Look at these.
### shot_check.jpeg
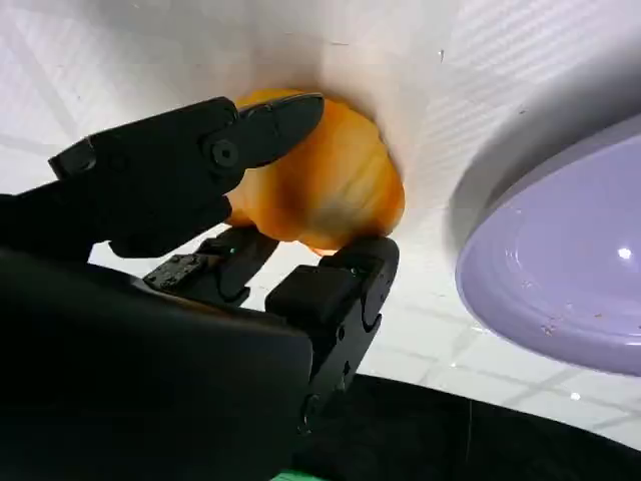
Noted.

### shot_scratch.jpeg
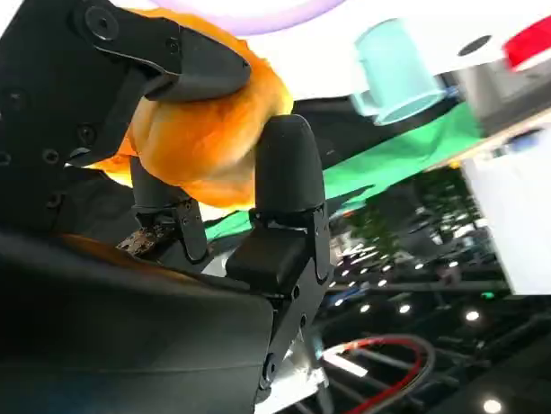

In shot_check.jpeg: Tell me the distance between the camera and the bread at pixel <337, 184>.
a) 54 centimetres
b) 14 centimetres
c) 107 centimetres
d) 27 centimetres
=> b
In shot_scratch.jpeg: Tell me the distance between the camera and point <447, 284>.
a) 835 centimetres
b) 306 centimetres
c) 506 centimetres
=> c
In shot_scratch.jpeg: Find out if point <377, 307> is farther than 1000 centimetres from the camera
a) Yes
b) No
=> b
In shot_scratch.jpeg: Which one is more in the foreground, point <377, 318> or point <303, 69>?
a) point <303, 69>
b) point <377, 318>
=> a
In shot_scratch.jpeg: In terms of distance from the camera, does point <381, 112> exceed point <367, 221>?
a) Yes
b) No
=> b
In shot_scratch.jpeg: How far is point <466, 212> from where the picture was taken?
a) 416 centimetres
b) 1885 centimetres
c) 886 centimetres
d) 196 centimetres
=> a
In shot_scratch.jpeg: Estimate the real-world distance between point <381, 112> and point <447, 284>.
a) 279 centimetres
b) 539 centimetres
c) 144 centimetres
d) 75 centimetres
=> b
